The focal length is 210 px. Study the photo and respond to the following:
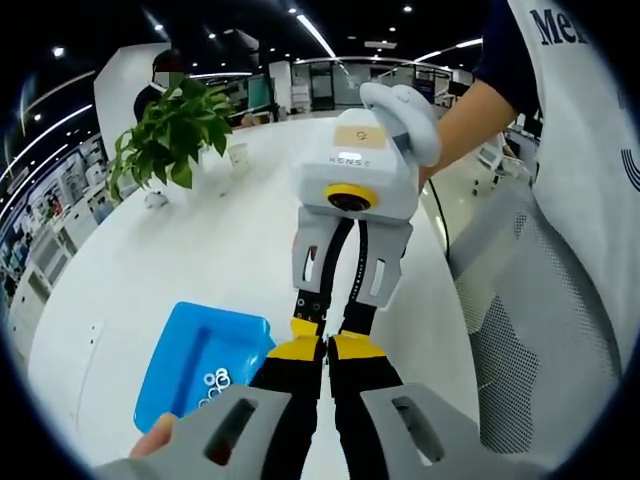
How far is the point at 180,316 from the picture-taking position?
19.3 cm

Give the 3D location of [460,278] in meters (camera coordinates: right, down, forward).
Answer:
(0.214, 0.058, 0.280)

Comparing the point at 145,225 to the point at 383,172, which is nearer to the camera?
the point at 383,172

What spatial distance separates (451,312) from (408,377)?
103mm

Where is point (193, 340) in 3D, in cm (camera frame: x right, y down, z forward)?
(-16.2, 12.2, 20.4)

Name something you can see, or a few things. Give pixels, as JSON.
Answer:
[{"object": "dark short sleeve", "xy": [500, 51]}]

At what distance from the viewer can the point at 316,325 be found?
14.8cm

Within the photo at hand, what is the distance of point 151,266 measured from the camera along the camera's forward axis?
31.9 centimetres

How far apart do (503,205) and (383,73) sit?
6.51m

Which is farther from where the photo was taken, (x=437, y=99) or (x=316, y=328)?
(x=437, y=99)

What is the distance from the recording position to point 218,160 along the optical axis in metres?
0.78

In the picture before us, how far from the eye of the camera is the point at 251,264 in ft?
1.03

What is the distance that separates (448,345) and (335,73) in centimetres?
679.4

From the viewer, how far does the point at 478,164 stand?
9.245 ft

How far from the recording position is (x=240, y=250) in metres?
0.34

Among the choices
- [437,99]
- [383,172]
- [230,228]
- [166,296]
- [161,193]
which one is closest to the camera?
[383,172]

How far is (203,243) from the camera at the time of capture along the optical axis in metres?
0.36

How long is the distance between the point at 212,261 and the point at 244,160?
42.7cm
